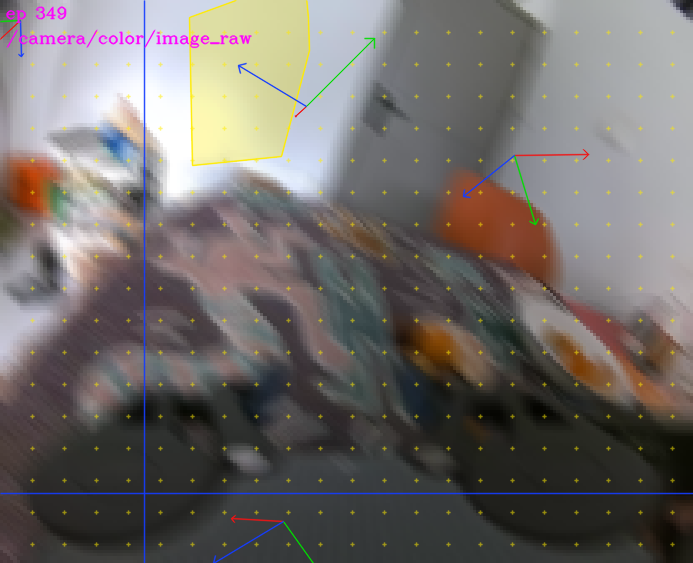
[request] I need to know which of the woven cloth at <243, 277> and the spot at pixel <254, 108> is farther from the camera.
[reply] The spot at pixel <254, 108>, I'd say.
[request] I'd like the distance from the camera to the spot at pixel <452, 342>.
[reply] Approximately 0.8 feet.
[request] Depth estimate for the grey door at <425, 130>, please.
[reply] That's 5.2 feet.
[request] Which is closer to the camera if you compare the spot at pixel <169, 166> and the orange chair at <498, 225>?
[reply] The closer one is the orange chair at <498, 225>.
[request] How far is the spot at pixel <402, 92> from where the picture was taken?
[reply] The spot at pixel <402, 92> sits about 4.8 feet away.
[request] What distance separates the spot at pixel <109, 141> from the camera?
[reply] It's about 4.0 feet away.
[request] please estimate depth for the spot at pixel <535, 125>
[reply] I'd say 4.4 feet.
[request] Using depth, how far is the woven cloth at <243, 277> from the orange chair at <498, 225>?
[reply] Around 2.8 feet, point to point.
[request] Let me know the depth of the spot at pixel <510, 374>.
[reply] 1.0 feet from the camera.
